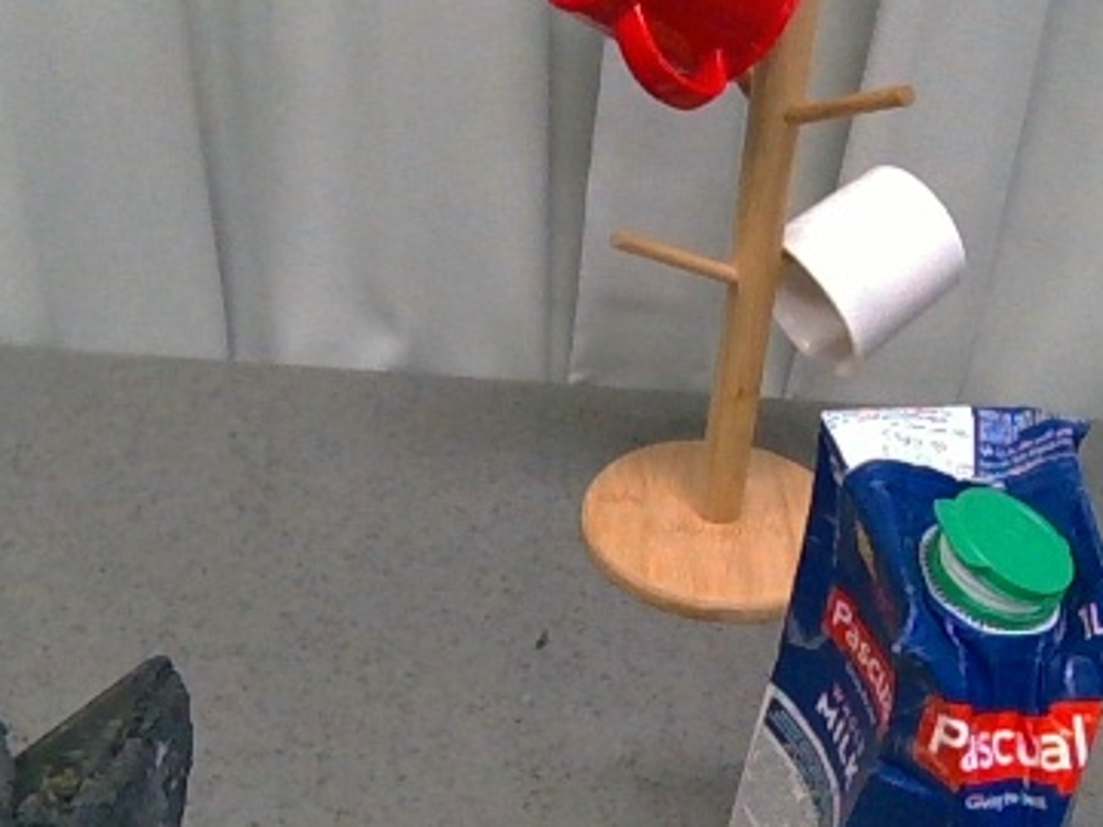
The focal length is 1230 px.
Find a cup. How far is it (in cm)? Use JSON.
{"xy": [868, 255], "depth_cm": 50.6}
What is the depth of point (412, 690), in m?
0.493
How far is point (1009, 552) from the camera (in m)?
0.263
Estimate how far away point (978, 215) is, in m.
0.641
